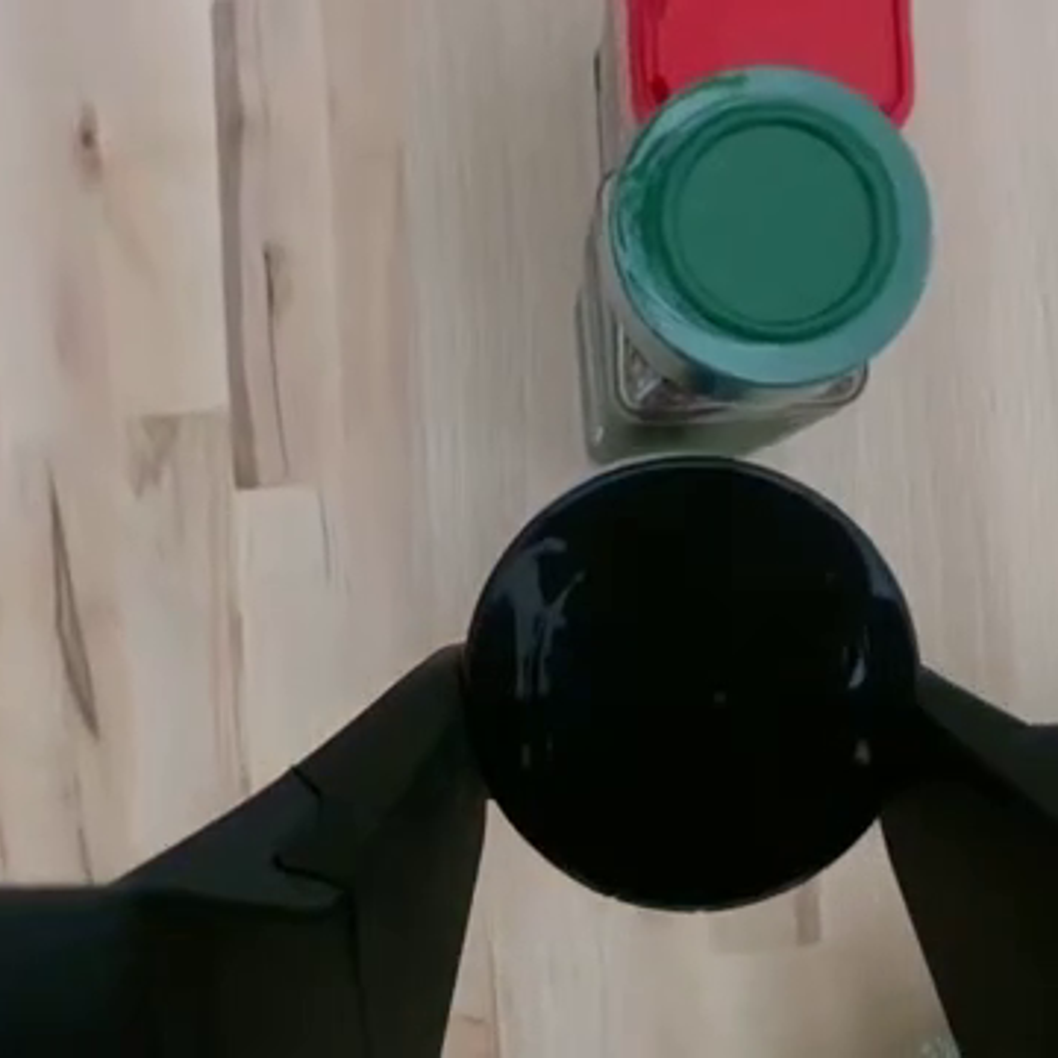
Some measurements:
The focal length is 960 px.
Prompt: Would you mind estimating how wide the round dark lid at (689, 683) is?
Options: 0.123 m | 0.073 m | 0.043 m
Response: 0.043 m

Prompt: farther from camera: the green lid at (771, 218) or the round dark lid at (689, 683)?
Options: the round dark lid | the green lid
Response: the green lid

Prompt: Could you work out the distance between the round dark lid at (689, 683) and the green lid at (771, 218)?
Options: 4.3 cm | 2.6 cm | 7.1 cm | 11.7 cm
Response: 7.1 cm

